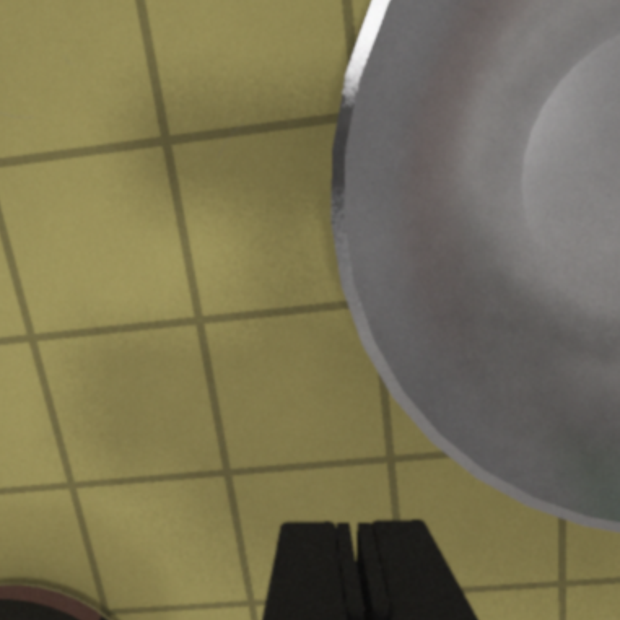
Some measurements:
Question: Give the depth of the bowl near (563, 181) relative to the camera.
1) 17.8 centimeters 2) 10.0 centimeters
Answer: 1) 17.8 centimeters

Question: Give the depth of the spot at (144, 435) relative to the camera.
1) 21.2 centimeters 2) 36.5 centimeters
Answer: 1) 21.2 centimeters

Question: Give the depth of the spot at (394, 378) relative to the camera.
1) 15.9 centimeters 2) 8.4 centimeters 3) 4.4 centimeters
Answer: 1) 15.9 centimeters

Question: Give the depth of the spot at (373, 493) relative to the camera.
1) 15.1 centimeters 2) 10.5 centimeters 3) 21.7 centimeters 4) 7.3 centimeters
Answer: 3) 21.7 centimeters

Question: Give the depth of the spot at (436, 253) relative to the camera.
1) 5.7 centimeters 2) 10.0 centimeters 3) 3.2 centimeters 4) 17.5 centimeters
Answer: 4) 17.5 centimeters

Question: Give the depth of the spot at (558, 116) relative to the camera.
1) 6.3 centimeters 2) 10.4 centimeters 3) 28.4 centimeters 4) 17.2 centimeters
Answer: 4) 17.2 centimeters

